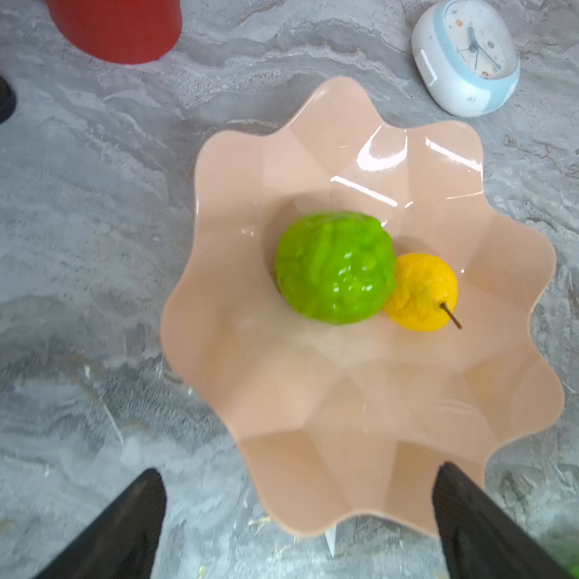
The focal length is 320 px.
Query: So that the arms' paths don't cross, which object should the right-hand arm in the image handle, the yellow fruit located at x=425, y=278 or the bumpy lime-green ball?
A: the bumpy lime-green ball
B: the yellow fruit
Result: B: the yellow fruit
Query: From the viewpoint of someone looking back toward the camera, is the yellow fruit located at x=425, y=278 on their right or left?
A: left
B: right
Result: A: left
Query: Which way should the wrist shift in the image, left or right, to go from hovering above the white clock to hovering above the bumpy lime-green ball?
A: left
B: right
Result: A: left
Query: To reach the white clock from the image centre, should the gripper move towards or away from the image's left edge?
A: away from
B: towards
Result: A: away from
